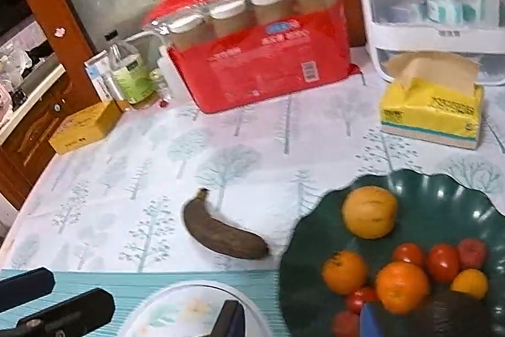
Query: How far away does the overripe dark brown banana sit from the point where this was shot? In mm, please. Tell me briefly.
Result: Around 355 mm.
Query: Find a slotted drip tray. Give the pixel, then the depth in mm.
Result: I can't see the slotted drip tray here.
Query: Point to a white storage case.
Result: (440, 5)
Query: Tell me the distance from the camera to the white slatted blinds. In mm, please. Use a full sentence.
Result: The camera can't see the white slatted blinds from here.
